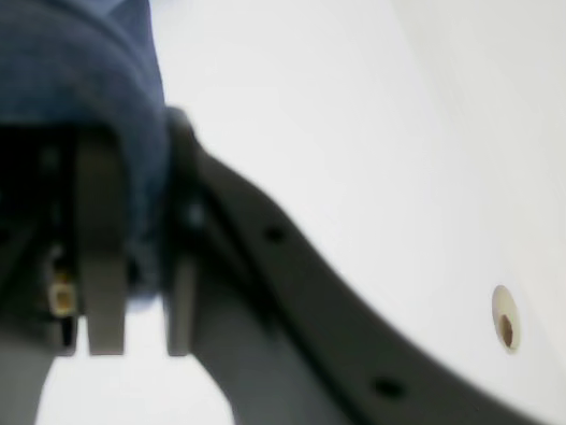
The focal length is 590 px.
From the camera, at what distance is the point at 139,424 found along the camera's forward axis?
0.907 ft

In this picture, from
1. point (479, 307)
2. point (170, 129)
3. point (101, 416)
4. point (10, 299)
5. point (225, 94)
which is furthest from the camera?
point (479, 307)

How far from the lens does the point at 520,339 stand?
28.51 inches

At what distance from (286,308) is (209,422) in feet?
0.871

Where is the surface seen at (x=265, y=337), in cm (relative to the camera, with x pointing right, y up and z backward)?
(-0.3, -1.5, -7.4)

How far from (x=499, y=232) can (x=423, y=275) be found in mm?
216

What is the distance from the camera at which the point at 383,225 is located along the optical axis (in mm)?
508

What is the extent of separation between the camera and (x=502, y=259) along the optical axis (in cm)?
71.7

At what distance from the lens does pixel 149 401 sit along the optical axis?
0.283m

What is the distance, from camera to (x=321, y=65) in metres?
0.470

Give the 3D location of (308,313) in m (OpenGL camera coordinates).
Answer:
(0.002, -0.012, -0.072)

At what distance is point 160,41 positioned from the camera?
324mm

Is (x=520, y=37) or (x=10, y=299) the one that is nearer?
(x=10, y=299)

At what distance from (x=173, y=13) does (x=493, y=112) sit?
478 millimetres

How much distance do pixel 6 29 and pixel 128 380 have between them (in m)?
0.219

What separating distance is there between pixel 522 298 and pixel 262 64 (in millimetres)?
484

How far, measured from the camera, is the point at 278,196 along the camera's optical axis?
1.298 feet

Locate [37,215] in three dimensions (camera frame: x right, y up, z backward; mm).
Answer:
(-37, -1, -83)

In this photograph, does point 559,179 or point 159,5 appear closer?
point 159,5

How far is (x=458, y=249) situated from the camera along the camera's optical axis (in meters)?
0.625

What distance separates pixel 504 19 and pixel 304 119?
34.9 centimetres

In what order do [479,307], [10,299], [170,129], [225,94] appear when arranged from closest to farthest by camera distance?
1. [10,299]
2. [170,129]
3. [225,94]
4. [479,307]

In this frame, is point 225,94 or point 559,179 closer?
point 225,94
